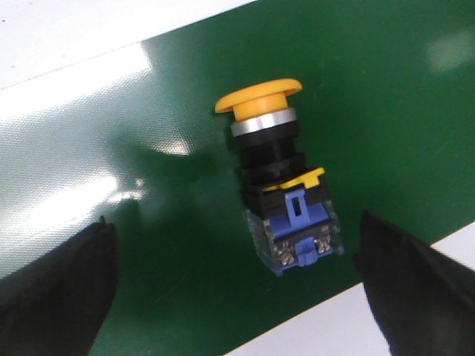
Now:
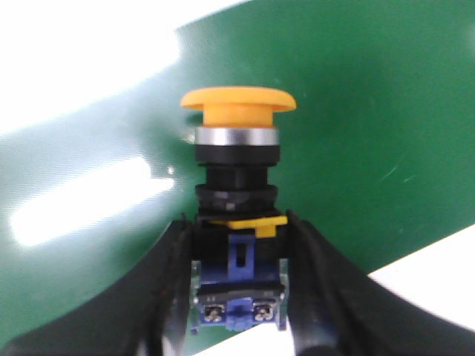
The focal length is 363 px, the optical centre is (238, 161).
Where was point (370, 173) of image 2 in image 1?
hidden
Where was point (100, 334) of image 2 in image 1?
on the gripper
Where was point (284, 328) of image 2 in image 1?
on the gripper
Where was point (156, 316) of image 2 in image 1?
on the gripper
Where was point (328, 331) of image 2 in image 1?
on the gripper
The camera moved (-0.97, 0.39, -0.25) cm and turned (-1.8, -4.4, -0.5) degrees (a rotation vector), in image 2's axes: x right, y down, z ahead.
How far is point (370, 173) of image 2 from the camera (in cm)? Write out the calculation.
Match in image 1: hidden, so can't triangulate
Depth by eye ~ 16.7 cm
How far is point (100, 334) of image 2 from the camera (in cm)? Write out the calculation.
Match in image 1: it moves with the camera, so can't triangulate
Depth by eye ~ 6.2 cm
